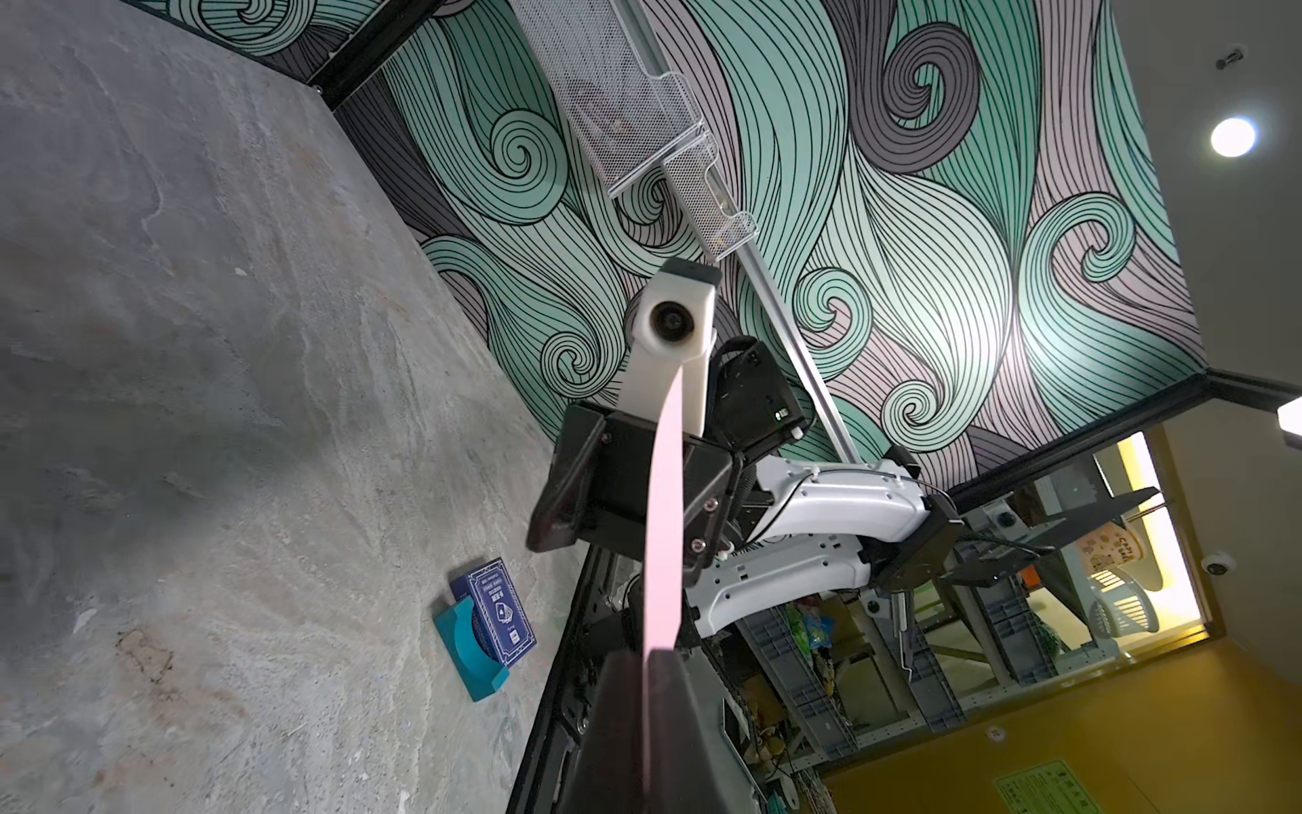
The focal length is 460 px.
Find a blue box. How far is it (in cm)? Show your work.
Pixel: (504, 634)
Edges: (474, 570), (518, 659)
Span in the image = sqrt((518 - 474)^2 + (659 - 570)^2) = 99 px
Actual span ≈ 8.8 cm
Distance = focal length * actual span / span in the image = 460 * 8.8 / 99 = 40.9 cm
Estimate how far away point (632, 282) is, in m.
0.733
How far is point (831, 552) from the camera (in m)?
0.494
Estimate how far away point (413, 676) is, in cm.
35.2
